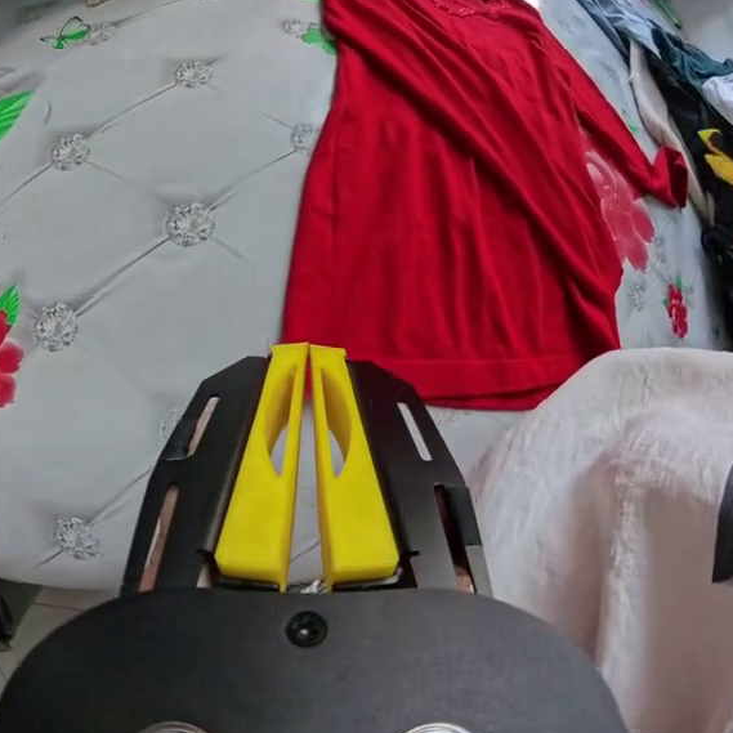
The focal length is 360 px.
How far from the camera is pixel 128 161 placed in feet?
0.718

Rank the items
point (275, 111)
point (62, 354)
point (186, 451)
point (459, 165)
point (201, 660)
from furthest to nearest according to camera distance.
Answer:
1. point (459, 165)
2. point (275, 111)
3. point (62, 354)
4. point (186, 451)
5. point (201, 660)

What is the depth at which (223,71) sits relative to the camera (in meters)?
0.246

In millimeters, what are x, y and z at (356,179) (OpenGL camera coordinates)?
(-5, 157, -282)

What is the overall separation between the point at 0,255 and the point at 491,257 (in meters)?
0.429

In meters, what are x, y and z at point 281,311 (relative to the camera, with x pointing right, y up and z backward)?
(-0.063, 0.041, -0.260)

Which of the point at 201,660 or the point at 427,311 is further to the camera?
the point at 427,311

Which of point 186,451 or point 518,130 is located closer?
point 186,451

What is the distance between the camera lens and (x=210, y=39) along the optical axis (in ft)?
0.788

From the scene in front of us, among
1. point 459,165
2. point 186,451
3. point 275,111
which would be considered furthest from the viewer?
point 459,165

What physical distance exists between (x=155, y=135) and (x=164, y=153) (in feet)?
0.071

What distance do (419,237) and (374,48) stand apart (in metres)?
0.216

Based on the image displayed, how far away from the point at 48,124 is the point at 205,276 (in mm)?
217

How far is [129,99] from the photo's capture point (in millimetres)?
216

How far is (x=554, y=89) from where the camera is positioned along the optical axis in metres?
0.375

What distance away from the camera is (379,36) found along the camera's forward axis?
0.291 metres

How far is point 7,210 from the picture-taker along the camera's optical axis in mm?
180

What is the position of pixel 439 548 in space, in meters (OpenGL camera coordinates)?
(0.015, -0.036, -0.067)

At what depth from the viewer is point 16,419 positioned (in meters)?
0.184

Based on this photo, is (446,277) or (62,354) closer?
(62,354)

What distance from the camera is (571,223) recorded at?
347 mm

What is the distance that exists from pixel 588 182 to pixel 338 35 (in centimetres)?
33.7

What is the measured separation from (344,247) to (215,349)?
127 mm
